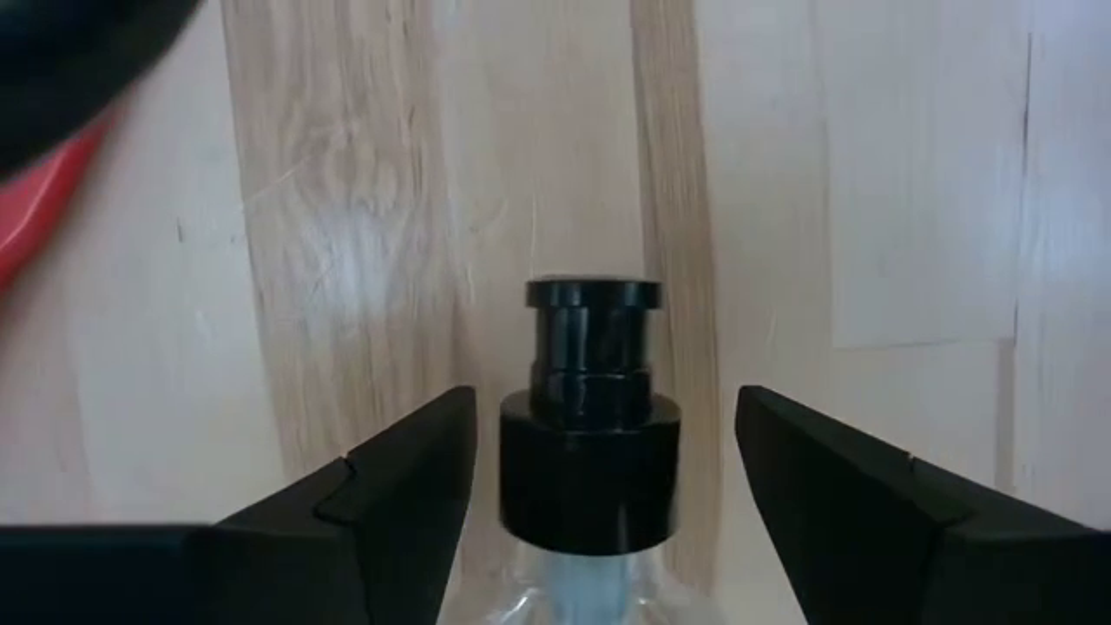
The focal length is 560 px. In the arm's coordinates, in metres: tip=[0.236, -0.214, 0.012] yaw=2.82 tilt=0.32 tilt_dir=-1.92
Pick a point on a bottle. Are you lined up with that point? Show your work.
Bottle: pixel (587, 426)
Where the gripper would land: (611, 415)
Offset right in the image ≈ -0.005 m
Offset up in the image ≈ 0.002 m
Image right, in the arm's axes = (cos(yaw), sin(yaw)) = (cos(2.82), sin(2.82)) = (-0.949, 0.316)
Image up, in the arm's axes = (-sin(yaw), cos(yaw)) = (-0.316, -0.949)
Move = offset right × image right + offset up × image up = -0.005 × (-0.949, 0.316) + 0.002 × (-0.316, -0.949) = (0.004, -0.003) m
Goal = tip + move = (0.236, -0.214) + (0.004, -0.003) = (0.240, -0.217) m
Distance to move = √(0.004² + (-0.003)²) = 0.005 m
Lined up (within 0.02 m)? 0.005 < 0.02, so yes
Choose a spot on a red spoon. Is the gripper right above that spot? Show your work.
Red spoon: pixel (37, 193)
Where the gripper would land: (611, 415)
Offset right in the image ≈ -0.122 m
Offset up in the image ≈ 0.047 m
Image right, in the arm's axes = (cos(yaw), sin(yaw)) = (cos(2.82), sin(2.82)) = (-0.949, 0.316)
Image up, in the arm's axes = (-sin(yaw), cos(yaw)) = (-0.316, -0.949)
Move = offset right × image right + offset up × image up = -0.122 × (-0.949, 0.316) + 0.047 × (-0.316, -0.949) = (0.101, -0.083) m
Goal = tip + move = (0.236, -0.214) + (0.101, -0.083) = (0.337, -0.297) m
Distance to move = √(0.101² + (-0.083)²) = 0.131 m
Lined up (within 0.02 m)? 0.131 ≥ 0.02, so no
